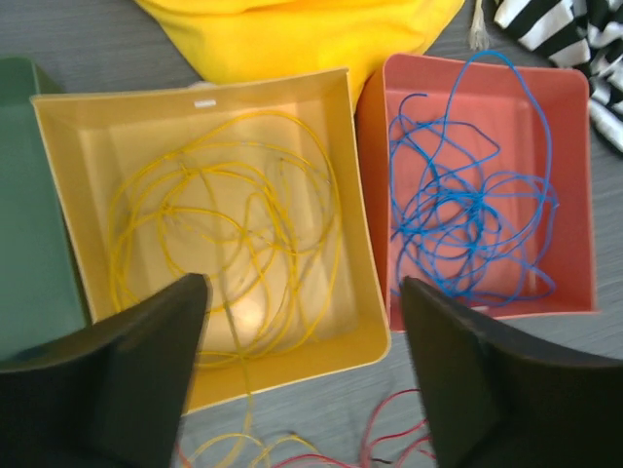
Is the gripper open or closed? It is open.
Compute the norm of the vector from point (386, 88) to the red bin at (574, 195). (Unit: cm) Tell me briefly. About 18.3 centimeters.
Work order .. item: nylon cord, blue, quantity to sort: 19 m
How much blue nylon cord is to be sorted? 19 m
camera to the red bin at (574, 195) distance pls
(Unit: cm) Tell me briefly. Depth: 31.9 centimeters.
Which has more distance from the camera: point (386, 88) or point (128, 123)? Tell me briefly. Point (386, 88) is the farther one.
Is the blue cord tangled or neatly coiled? The blue cord is tangled.
Less than 10 centimeters between the lens and the yellow bin at (370, 323)? Answer yes or no. No.
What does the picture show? A gripper's two dark fingers are over a table with open bins, some holding tangled cord, and cloth nearby.
